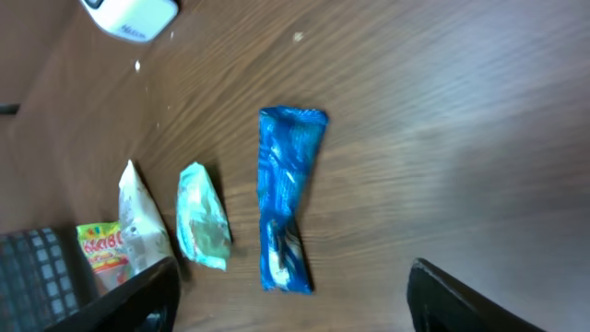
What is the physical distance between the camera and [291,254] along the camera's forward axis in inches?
11.57

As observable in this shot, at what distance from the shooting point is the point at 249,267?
0.358m

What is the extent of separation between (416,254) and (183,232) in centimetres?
25.1

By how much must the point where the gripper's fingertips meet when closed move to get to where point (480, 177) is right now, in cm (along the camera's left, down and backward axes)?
(-13.0, -2.6, -11.0)

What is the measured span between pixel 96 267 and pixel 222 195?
0.336 m

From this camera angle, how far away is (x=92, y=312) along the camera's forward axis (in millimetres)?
61

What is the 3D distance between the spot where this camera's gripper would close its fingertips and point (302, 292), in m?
0.230

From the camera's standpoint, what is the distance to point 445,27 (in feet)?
0.660

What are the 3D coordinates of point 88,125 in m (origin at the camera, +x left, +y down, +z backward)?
(0.378, -0.071, -0.548)

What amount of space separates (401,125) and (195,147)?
252mm

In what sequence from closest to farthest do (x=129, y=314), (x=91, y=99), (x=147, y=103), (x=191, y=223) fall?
(x=129, y=314)
(x=191, y=223)
(x=147, y=103)
(x=91, y=99)

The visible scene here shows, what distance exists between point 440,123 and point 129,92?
428 millimetres

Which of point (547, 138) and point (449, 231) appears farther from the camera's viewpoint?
point (449, 231)

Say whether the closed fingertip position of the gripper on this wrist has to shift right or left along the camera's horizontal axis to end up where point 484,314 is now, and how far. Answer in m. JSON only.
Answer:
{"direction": "right", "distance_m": 0.039}

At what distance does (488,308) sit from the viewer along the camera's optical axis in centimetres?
6.2

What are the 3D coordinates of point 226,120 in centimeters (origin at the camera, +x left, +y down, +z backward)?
(7.4, -5.0, -33.7)

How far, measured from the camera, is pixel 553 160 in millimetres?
180

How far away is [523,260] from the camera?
0.198 m

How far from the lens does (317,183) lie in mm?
282

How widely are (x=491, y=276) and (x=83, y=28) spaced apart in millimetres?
648

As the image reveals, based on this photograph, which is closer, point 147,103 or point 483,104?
point 483,104

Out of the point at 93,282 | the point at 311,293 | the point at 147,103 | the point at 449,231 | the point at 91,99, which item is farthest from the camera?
the point at 93,282

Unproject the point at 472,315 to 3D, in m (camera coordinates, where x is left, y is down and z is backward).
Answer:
(-0.037, 0.031, -0.061)

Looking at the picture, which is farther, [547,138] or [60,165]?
[60,165]

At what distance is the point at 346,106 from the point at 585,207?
16.7cm

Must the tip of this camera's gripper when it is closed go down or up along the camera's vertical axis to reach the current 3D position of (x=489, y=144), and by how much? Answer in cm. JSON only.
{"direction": "up", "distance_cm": 4.8}

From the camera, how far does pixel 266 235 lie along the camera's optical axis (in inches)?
11.23
